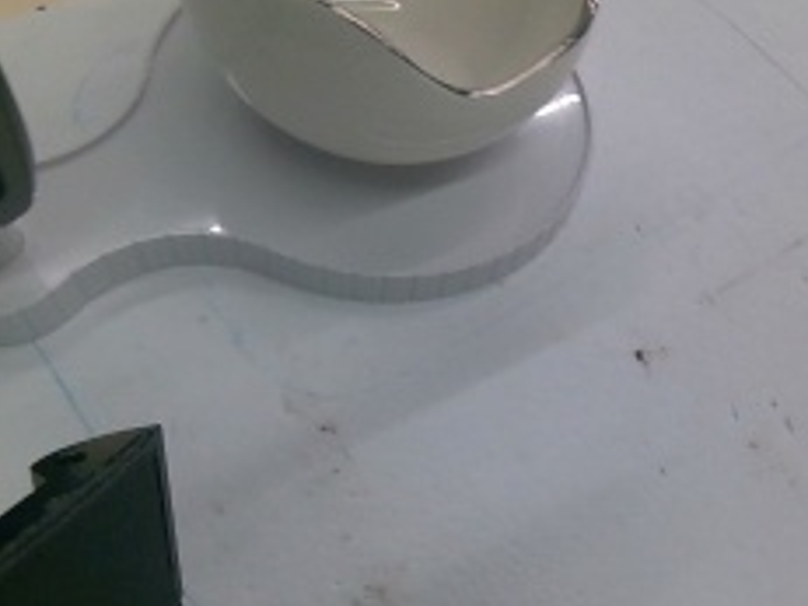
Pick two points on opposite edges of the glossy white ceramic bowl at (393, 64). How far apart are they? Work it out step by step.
Physical size ~ 10.2 cm
Edges: (232, 80), (564, 80)
Size in the image = 564 - 232 = 332 px
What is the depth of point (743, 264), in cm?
30.0
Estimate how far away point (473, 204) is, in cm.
27.1
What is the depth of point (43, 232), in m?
0.24
